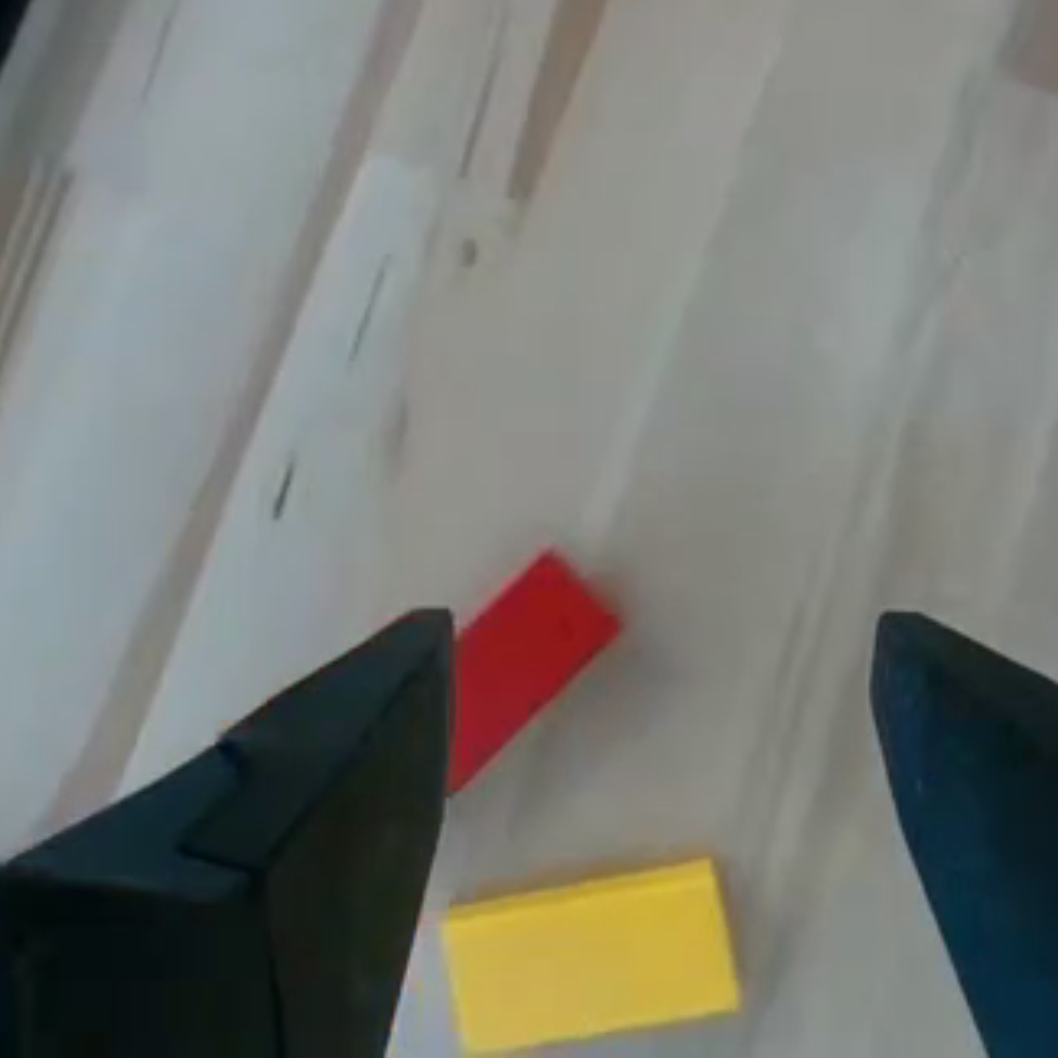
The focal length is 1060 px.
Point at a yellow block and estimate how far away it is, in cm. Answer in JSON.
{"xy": [590, 958], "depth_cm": 22.4}
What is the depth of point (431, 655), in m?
0.09
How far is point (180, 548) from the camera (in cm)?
25.1
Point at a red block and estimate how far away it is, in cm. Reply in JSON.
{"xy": [548, 623], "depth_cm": 23.2}
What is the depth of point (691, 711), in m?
0.24
